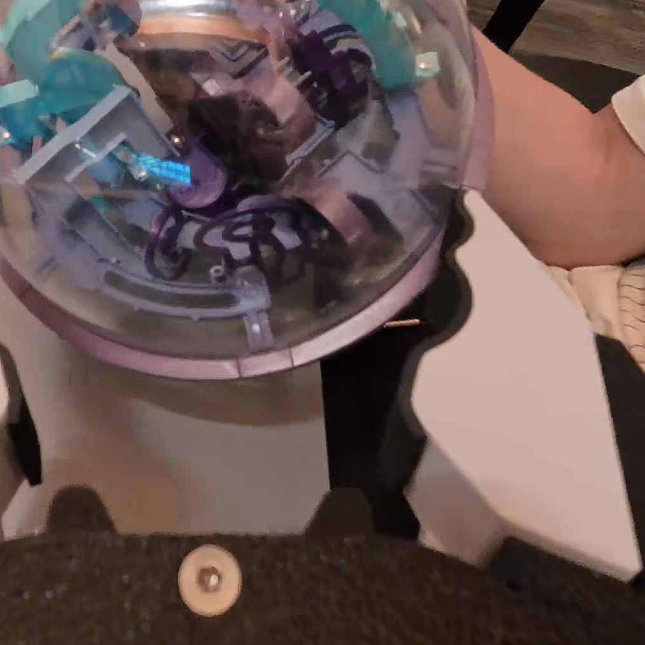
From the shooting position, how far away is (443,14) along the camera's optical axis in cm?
11.9

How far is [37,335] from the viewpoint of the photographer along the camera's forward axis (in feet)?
0.600

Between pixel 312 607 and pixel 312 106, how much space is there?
93 mm

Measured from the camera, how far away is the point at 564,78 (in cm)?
48.1

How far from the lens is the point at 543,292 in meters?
0.104

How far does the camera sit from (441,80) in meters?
0.121

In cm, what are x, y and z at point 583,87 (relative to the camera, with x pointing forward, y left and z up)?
(48.8, -22.8, 21.6)

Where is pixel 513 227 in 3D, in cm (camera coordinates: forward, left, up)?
(36.2, -11.9, 6.7)

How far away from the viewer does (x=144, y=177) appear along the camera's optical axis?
0.343 ft

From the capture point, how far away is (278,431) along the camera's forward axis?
0.669ft

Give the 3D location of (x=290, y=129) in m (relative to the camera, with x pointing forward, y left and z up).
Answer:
(0.109, 0.007, 0.044)

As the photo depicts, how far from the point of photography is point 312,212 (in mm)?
117

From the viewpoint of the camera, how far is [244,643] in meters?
0.051
